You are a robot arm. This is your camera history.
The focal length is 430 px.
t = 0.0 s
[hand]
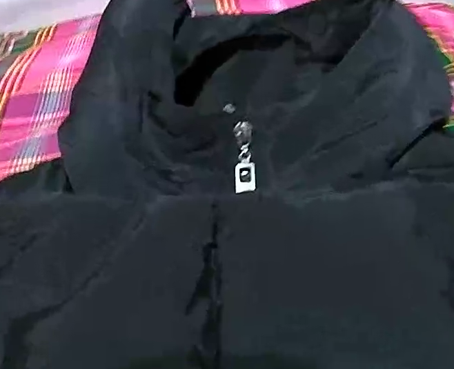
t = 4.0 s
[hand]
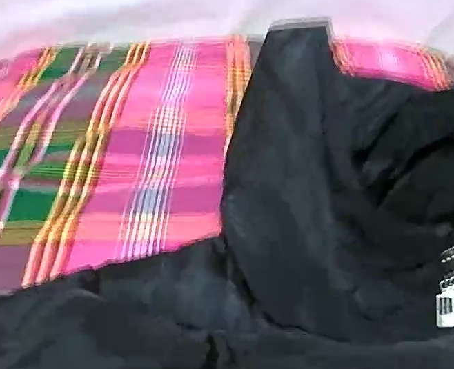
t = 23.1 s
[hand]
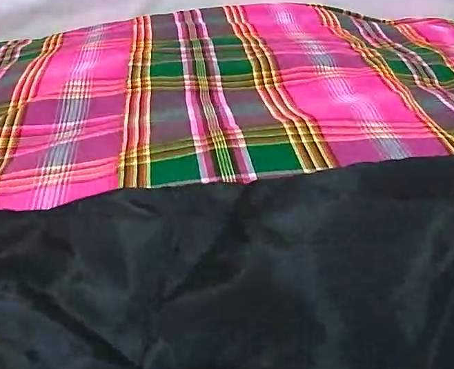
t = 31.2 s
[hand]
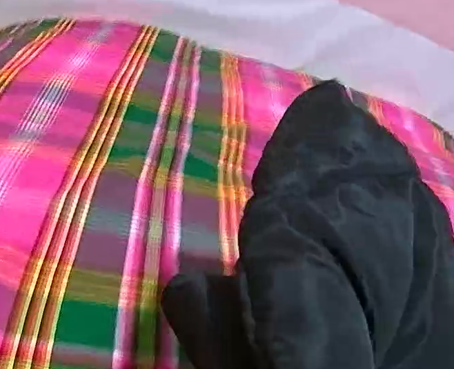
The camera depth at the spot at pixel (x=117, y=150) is three hundred ninety millimetres.
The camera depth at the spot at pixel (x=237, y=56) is seven hundred millimetres.
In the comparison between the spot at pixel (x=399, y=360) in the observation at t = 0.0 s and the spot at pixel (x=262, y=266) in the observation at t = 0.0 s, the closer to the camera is the spot at pixel (x=399, y=360) in the observation at t = 0.0 s.
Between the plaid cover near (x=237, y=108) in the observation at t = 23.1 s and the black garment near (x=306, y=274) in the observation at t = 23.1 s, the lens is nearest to the black garment.
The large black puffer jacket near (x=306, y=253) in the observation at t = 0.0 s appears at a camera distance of one hundred fifty-five millimetres.
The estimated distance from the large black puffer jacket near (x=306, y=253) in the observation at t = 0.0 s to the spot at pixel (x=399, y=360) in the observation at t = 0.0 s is fifty-three millimetres.
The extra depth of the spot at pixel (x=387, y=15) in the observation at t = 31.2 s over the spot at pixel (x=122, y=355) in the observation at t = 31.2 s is four hundred sixty millimetres.
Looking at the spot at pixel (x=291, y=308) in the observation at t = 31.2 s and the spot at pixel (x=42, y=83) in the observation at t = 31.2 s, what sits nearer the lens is the spot at pixel (x=291, y=308) in the observation at t = 31.2 s.
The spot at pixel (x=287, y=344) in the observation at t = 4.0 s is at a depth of one hundred thirty-three millimetres.
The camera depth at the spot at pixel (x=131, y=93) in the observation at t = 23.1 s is four hundred twenty-one millimetres.
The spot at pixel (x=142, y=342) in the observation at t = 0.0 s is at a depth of one hundred twenty-nine millimetres.
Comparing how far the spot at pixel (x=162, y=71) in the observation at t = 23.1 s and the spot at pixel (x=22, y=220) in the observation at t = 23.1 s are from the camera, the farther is the spot at pixel (x=162, y=71) in the observation at t = 23.1 s.
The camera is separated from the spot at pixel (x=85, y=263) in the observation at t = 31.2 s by two hundred seventy-two millimetres.
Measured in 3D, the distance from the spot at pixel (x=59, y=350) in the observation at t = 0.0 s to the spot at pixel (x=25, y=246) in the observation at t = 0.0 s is fifty-four millimetres.
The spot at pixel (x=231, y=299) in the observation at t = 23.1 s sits one hundred twelve millimetres from the camera.
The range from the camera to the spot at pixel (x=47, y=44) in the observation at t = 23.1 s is five hundred sixty-nine millimetres.
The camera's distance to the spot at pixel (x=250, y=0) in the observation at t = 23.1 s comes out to six hundred fifty-two millimetres.
